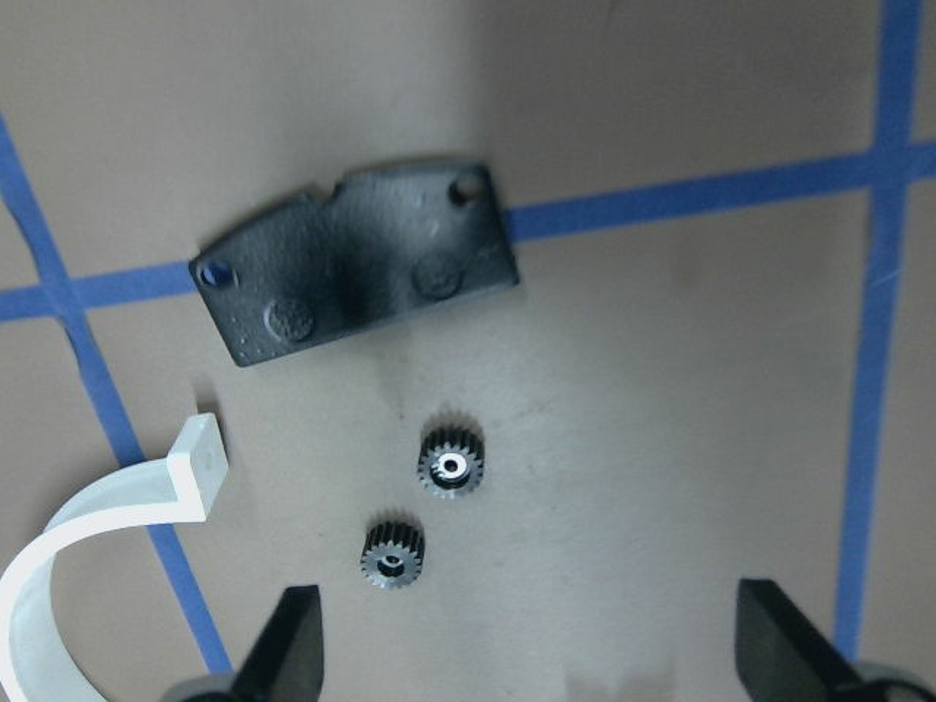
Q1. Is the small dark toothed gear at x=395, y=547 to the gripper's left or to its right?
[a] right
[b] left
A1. [b] left

